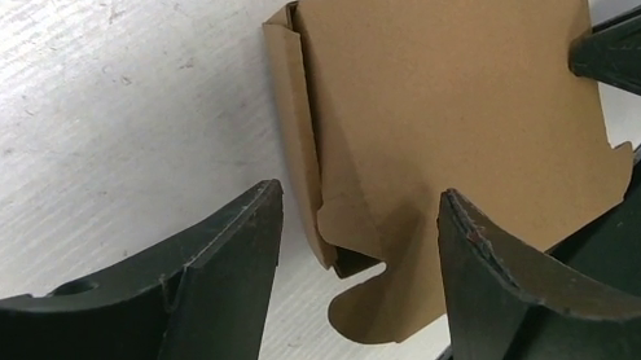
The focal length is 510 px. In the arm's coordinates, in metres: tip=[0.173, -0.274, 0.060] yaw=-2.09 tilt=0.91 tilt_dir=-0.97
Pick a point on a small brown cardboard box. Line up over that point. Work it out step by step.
Small brown cardboard box: pixel (420, 87)
Spot straight below the gripper: (357, 196)
Gap right in the picture ≈ 0.024 m
Gap up in the picture ≈ 0.032 m
Picture right, in the arm's axes = (cos(yaw), sin(yaw)) = (cos(-2.09), sin(-2.09)) = (-0.496, -0.868)
Picture up, in the arm's axes = (-sin(yaw), cos(yaw)) = (0.868, -0.496)
Move = gap right × picture right + gap up × picture up = 0.024 × (-0.496, -0.868) + 0.032 × (0.868, -0.496) = (0.016, -0.037) m
Goal = tip + move = (0.173, -0.274) + (0.016, -0.037) = (0.189, -0.311) m
Distance to move = √(0.016² + (-0.037)²) = 0.040 m
Already lined up (within 0.02 m)? 0.040 ≥ 0.02, so no
